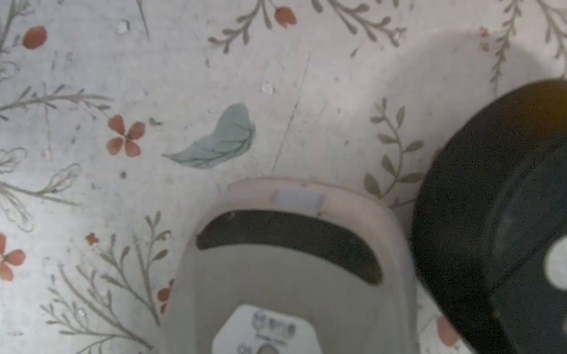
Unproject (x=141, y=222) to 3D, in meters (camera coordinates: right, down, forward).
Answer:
(-0.044, 0.013, 0.099)

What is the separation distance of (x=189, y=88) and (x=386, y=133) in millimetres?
59

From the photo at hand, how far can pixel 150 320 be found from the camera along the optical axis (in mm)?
98

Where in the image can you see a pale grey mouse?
(279, 325)

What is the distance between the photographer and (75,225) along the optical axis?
99 millimetres

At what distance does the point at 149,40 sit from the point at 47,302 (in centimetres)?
8.3

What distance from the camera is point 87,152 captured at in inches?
3.88

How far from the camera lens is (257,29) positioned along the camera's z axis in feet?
0.325

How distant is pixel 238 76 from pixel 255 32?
0.49 inches

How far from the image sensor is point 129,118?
0.324ft

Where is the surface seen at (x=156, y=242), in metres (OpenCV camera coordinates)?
(-0.039, 0.019, 0.098)

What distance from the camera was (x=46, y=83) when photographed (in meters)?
0.099

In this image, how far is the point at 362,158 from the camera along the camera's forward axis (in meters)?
0.099

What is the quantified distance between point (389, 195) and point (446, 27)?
46 millimetres

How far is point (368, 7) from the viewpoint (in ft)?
0.326
